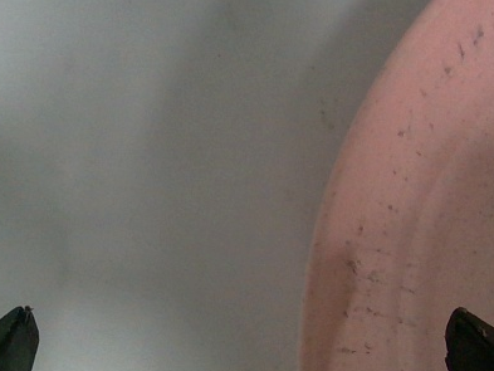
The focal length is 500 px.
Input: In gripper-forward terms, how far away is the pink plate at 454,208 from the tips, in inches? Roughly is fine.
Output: 1 inch more.
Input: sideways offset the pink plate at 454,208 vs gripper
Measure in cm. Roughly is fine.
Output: 5 centimetres to the right, approximately.
